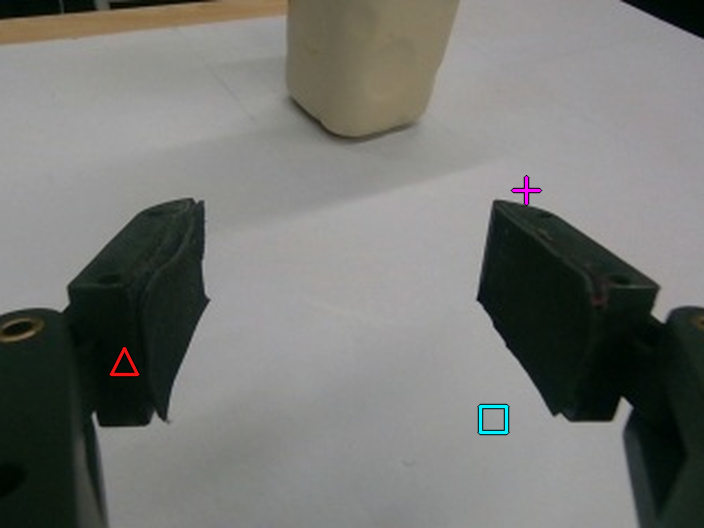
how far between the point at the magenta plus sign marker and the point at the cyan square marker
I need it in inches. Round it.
About 6 inches, straight-line.

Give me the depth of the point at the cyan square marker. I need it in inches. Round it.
The depth is 8 inches.

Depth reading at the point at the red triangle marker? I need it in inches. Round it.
That's 3 inches.

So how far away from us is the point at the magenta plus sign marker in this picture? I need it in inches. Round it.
Close to 12 inches.

